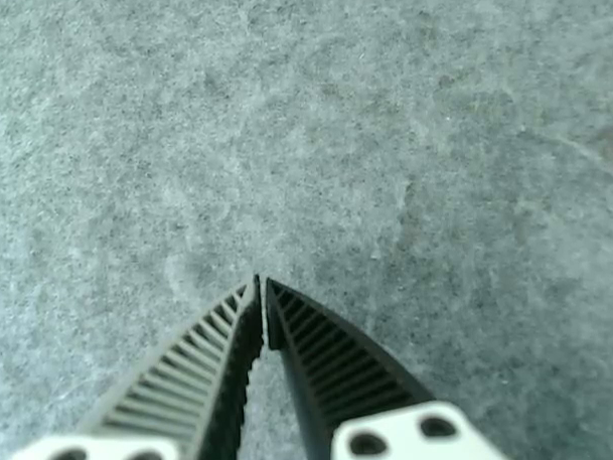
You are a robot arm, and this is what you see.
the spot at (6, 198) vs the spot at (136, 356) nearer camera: The spot at (136, 356)
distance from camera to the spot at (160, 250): 18 centimetres
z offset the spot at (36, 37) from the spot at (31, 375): 5 centimetres
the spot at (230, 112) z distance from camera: 19 centimetres
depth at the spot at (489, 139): 16 centimetres
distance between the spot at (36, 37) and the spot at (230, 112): 12 centimetres
